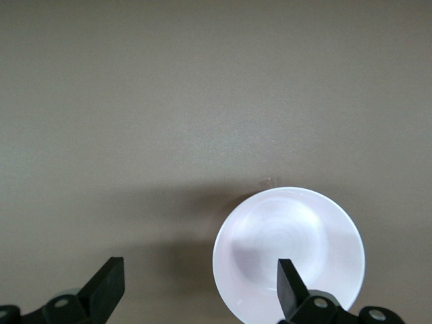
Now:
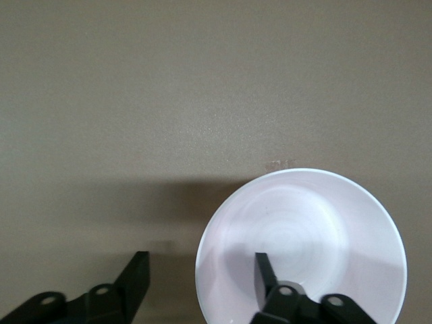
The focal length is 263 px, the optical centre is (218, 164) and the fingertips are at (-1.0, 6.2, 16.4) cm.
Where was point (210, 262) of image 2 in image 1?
[223, 258]
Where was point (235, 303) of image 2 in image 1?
[243, 288]
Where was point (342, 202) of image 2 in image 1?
[318, 207]
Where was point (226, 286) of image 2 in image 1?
[236, 275]
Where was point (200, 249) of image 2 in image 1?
[215, 249]
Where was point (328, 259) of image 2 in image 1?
[313, 250]
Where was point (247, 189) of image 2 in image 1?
[247, 202]
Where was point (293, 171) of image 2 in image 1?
[281, 188]
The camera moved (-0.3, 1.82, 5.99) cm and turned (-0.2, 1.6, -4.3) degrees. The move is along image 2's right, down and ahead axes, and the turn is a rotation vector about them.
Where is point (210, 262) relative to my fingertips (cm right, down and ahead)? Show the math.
Same point in image 1: (223, 258)
Lens distortion: small
With the camera's turn undone = (223, 258) rotated by (0.2, -1.6, 4.3) degrees = (209, 257)
Shift in y = 257 - 262 = -5 px, too small to triangulate
Depth ~ 17.2 cm
Right of the camera = (x - centre x) * depth / focal length = (210 - 218) * 17.2 / 263 = -0.5 cm
Down from the camera = (y - centre y) * depth / focal length = (262 - 164) * 17.2 / 263 = 6.4 cm
Offset = (right, down, depth) - fingertips = (-0.5, 6.4, 17.2) - (-1.0, 6.2, 16.4) = (0.5, 0.2, 0.8) cm
Would closing now pinch that exact spot? maybe
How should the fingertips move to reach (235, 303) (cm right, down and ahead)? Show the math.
Same point in image 1: (243, 288)
Lens distortion: small
With the camera's turn undone = (243, 288) rotated by (0.2, -1.6, 4.3) degrees = (226, 288)
Shift in y = 288 - 303 = -15 px
Pixels from centre = 288 - 164 = 124 px
Depth = (focal length * move down - pixels from centre * move ahead) / shift = (263 * 1.82 - 124 * 5.99) / (-15) = (478.66 - 742.76) / (-15) = -264.1 / (-15) = 17.6 cm
Right of the camera = (x - centre x) * depth / focal length = (235 - 218) * 17.6 / 263 = 1.1 cm
Down from the camera = (y - centre y) * depth / focal length = (303 - 164) * 17.6 / 263 = 9.3 cm
Offset = (right, down, depth) - fingertips = (1.1, 9.3, 17.6) - (-1.0, 6.2, 16.4) = (2.1, 3.1, 1.2) cm
Would closing now pinch that exact spot? no
